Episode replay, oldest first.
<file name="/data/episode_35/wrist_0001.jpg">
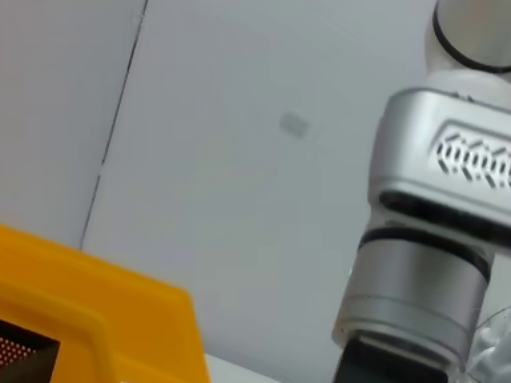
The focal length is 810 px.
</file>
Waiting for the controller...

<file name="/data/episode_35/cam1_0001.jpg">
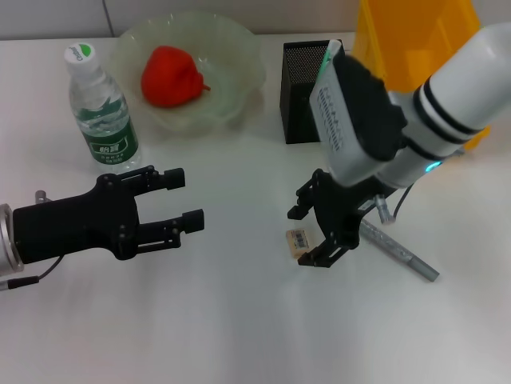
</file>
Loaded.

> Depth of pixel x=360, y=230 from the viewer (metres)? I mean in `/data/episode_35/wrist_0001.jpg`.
0.862
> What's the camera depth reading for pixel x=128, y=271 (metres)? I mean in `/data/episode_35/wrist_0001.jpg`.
0.565
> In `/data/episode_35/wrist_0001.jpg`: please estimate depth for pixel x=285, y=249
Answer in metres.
0.877
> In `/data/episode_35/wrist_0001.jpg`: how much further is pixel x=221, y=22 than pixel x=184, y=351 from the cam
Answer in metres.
0.336
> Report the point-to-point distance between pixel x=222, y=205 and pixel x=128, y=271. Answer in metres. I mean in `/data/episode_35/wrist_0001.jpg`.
0.330
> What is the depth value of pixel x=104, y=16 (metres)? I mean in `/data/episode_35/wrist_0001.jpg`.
0.817
